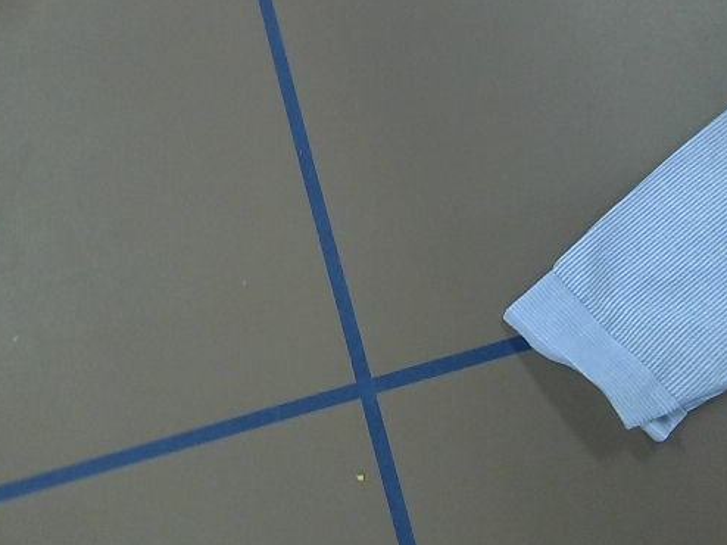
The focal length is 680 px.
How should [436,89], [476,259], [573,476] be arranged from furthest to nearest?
[436,89]
[476,259]
[573,476]

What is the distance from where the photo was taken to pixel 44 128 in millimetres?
495

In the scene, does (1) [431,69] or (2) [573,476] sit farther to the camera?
(1) [431,69]

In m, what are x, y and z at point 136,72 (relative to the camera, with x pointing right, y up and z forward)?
(-0.167, 0.147, 0.499)

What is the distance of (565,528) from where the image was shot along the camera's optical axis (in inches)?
15.98

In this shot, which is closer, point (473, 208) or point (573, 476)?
point (573, 476)

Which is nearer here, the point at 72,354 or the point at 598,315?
the point at 598,315

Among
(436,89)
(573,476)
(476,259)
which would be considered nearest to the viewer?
(573,476)

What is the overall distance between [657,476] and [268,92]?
14.01 inches

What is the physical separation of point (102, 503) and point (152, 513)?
33 millimetres

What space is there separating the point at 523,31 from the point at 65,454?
1.376ft

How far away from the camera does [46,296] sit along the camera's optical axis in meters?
0.466

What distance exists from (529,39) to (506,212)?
0.129 metres

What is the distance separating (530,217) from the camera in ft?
1.474

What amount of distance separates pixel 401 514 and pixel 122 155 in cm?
30.8

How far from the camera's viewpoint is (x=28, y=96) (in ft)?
1.649

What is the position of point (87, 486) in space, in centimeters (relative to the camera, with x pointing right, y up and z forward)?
(-17.5, -13.6, 43.5)

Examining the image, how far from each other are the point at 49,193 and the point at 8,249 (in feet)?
0.157

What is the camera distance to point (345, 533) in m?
0.415

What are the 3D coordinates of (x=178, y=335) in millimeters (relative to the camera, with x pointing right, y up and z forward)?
(-122, -41, 452)

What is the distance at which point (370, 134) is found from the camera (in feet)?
1.549

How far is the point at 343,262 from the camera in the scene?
45.3cm

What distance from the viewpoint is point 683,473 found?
0.407 metres
